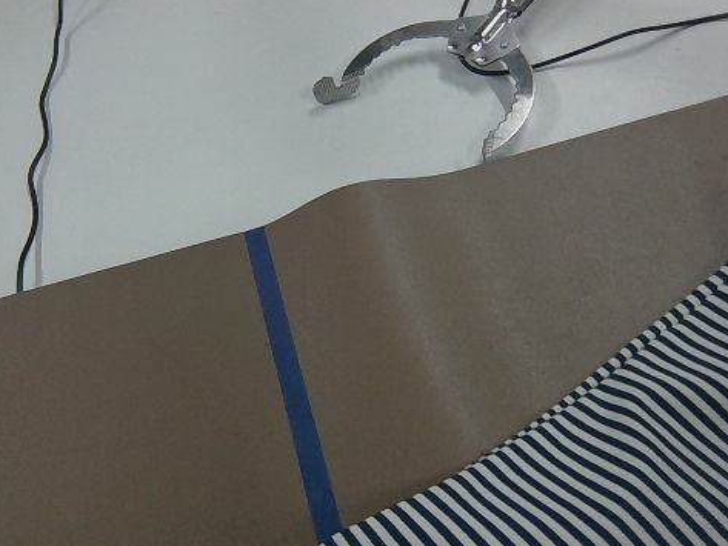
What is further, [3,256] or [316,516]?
[3,256]

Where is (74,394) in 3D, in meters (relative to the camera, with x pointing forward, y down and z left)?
(0.297, 0.052, 0.123)

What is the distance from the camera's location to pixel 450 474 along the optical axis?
10.49 inches

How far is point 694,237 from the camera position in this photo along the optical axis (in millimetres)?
315

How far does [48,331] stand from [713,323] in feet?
0.920

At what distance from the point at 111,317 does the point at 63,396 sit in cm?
4.0

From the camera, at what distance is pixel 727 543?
9.41 inches

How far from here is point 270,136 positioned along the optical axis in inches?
20.42

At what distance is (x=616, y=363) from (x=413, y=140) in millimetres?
261

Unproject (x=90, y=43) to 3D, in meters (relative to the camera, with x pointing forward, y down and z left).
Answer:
(0.595, -0.194, 0.231)

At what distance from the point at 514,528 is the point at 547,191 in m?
0.156

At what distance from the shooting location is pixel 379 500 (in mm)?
263

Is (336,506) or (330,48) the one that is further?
(330,48)

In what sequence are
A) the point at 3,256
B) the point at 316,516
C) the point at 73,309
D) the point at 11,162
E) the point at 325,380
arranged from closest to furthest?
the point at 316,516 → the point at 325,380 → the point at 73,309 → the point at 3,256 → the point at 11,162

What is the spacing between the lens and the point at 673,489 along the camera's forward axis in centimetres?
24.9

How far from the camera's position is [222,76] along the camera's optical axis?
559 millimetres

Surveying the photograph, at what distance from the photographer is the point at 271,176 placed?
497 millimetres

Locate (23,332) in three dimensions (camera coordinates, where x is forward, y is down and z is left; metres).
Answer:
(0.316, 0.027, 0.155)

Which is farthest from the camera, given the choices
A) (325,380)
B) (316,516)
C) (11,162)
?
(11,162)

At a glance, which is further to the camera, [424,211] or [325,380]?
[424,211]

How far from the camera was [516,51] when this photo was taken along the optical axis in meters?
0.514

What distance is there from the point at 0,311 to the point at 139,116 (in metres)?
0.258

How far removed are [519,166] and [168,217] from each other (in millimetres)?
250
